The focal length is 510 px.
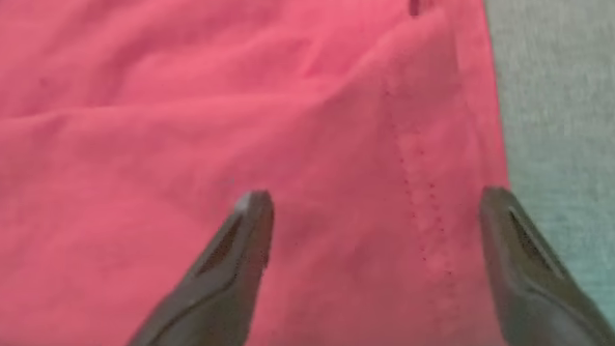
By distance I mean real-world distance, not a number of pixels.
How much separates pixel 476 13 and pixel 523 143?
48mm

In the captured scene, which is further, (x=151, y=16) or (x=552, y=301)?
(x=151, y=16)

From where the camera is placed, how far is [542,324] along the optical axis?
2.87 inches

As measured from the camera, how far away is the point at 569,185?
0.413 ft

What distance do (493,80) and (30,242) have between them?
143 mm

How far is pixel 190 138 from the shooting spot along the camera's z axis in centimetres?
14.6

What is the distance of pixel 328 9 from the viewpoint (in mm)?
172

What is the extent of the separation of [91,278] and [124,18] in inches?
3.58

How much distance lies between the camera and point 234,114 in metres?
0.140

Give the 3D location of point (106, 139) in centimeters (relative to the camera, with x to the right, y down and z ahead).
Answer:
(-5.8, -1.0, 15.7)

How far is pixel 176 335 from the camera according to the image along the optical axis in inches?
3.02

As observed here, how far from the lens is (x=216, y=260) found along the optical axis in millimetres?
92

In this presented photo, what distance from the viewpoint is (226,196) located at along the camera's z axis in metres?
0.139

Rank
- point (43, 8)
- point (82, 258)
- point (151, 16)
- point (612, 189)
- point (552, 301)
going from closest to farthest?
point (552, 301), point (612, 189), point (82, 258), point (151, 16), point (43, 8)

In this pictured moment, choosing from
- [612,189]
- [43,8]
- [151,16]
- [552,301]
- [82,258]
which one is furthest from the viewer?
[43,8]

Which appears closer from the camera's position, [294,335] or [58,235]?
[294,335]

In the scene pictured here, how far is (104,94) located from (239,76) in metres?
0.045

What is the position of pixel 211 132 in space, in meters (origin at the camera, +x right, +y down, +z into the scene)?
(-0.026, -0.011, 0.143)

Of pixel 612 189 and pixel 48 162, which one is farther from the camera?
pixel 48 162

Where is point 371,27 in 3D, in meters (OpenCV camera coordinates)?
(0.020, -0.046, 0.159)

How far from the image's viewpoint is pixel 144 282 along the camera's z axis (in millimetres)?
143

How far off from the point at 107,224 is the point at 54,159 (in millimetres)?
28

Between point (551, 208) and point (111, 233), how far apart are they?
12.0cm
